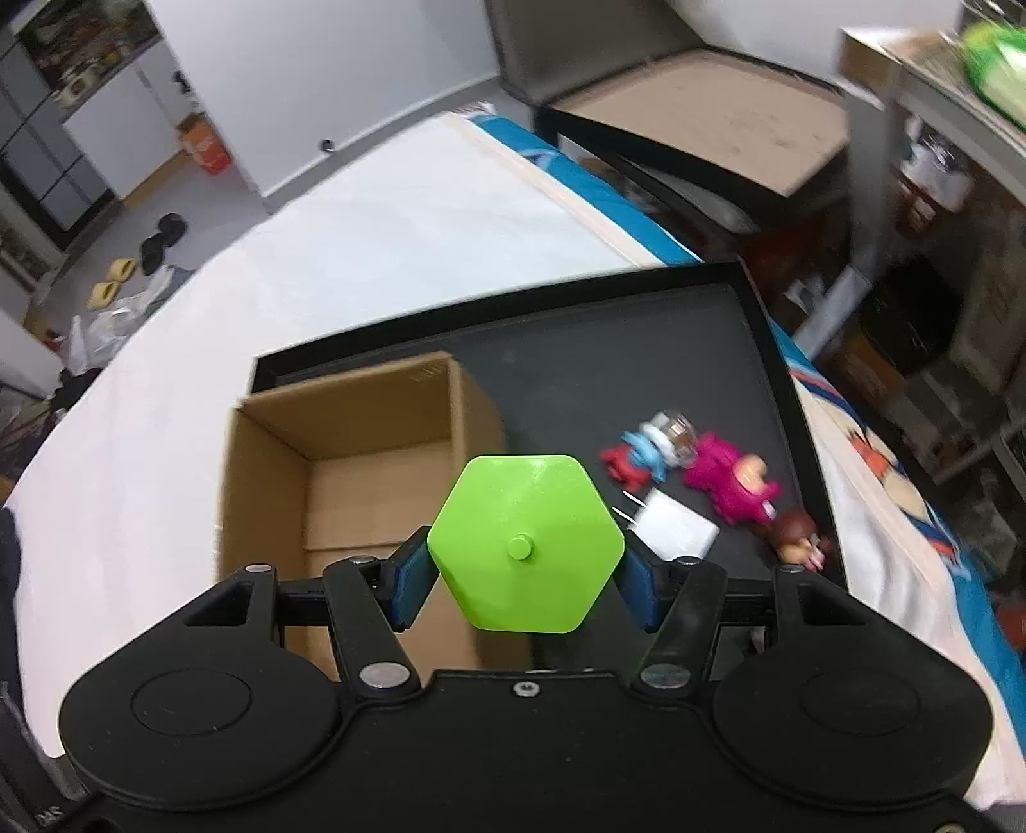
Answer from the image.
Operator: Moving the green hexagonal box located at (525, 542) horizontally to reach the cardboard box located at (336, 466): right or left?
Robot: left
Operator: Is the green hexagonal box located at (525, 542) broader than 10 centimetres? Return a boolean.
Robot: false
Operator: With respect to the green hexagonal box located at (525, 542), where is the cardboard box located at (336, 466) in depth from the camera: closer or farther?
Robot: farther
